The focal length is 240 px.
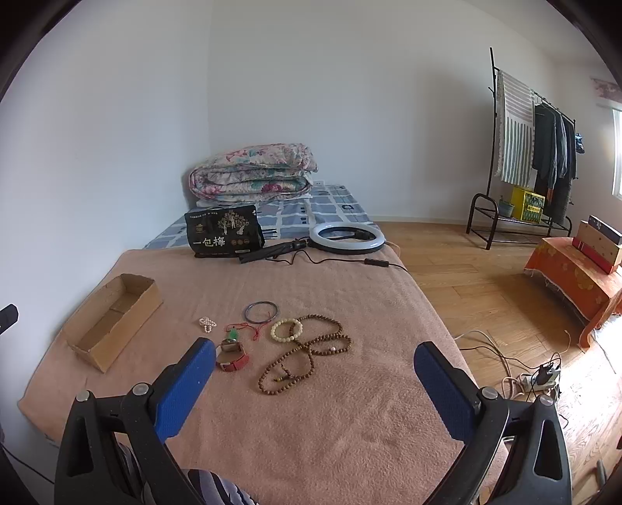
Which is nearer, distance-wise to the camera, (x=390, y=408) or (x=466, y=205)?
(x=390, y=408)

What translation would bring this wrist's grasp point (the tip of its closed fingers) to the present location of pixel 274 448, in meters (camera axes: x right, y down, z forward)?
(-0.051, 0.197, 0.116)

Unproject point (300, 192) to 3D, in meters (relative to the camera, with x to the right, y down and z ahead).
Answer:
(-0.071, -0.448, 1.327)

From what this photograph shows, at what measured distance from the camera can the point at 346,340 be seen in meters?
0.42

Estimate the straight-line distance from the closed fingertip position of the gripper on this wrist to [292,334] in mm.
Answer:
315

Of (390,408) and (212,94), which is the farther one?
(212,94)

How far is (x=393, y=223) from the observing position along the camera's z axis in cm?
189.6

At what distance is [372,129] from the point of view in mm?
1550

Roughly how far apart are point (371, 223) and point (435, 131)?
132.8cm

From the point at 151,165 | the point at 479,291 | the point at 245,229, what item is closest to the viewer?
the point at 245,229

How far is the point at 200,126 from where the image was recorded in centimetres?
131.5

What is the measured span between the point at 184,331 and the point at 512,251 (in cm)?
220.3

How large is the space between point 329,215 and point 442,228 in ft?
4.27

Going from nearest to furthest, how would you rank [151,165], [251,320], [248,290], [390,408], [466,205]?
1. [390,408]
2. [251,320]
3. [248,290]
4. [151,165]
5. [466,205]

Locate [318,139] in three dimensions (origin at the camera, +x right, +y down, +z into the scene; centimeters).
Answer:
(4.4, -96.5, 158.1)

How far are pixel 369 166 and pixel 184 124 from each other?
136.4 centimetres

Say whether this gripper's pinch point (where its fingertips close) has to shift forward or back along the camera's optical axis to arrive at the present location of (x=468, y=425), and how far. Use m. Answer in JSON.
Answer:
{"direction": "back", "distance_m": 0.074}

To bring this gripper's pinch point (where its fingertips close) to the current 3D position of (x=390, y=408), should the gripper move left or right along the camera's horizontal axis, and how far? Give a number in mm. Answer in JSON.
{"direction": "right", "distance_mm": 112}

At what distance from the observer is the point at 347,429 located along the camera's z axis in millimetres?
271

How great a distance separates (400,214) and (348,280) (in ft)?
5.13

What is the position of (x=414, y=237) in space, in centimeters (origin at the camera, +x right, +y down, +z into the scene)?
(76.1, -24.4, 166.2)

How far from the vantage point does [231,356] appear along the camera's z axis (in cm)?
38.2

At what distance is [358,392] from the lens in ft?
1.06

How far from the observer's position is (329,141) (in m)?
1.60

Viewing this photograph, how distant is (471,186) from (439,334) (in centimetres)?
202.5

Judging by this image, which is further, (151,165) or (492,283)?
(492,283)

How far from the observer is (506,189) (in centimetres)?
150.2
